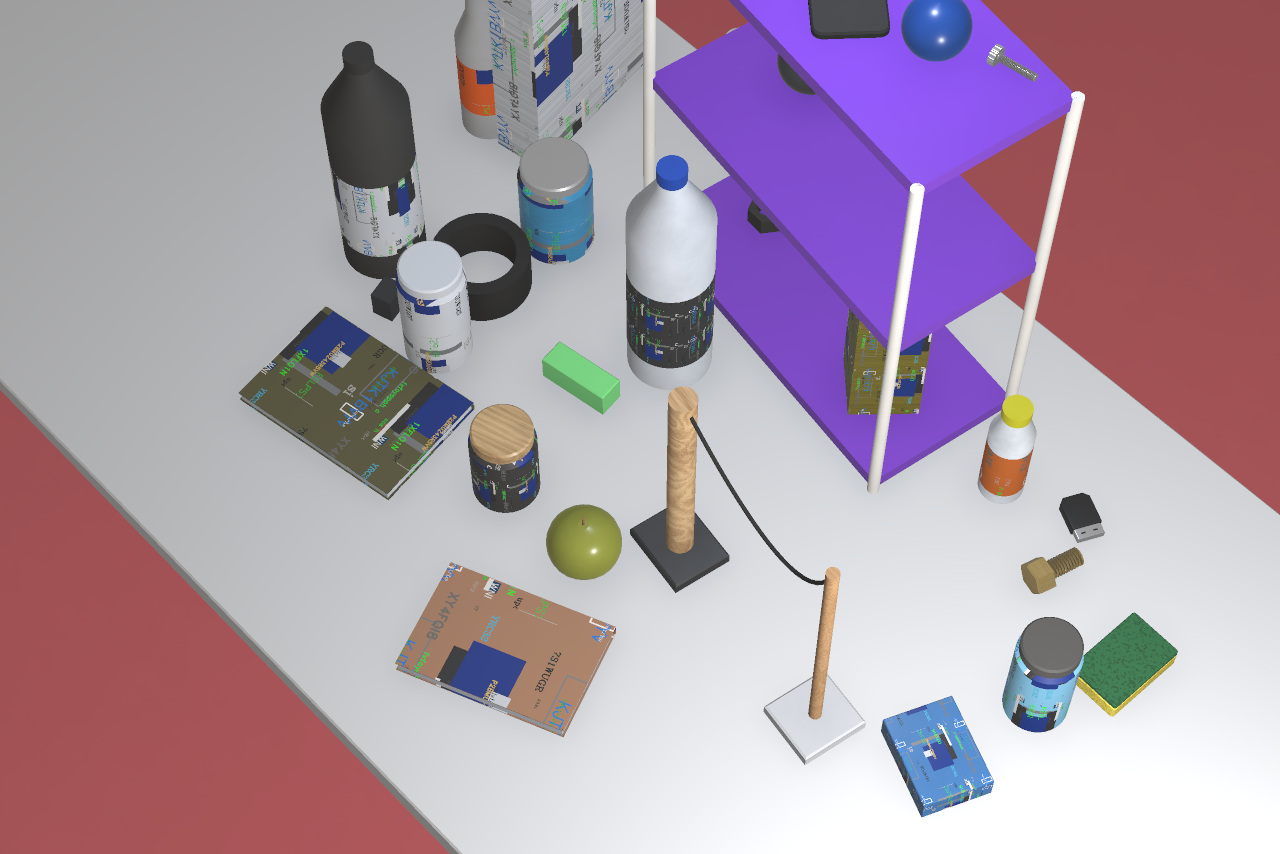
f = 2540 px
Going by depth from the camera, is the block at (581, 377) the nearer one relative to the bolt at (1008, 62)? no
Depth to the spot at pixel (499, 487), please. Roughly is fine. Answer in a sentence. The depth is 8 feet.
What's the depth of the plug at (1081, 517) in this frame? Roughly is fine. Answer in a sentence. It's 8 feet away.
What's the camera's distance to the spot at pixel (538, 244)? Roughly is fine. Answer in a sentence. The camera is 9 feet from the spot at pixel (538, 244).
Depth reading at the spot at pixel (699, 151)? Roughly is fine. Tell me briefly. Approximately 9 feet.
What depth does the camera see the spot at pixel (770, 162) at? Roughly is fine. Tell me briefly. Maybe 8 feet.
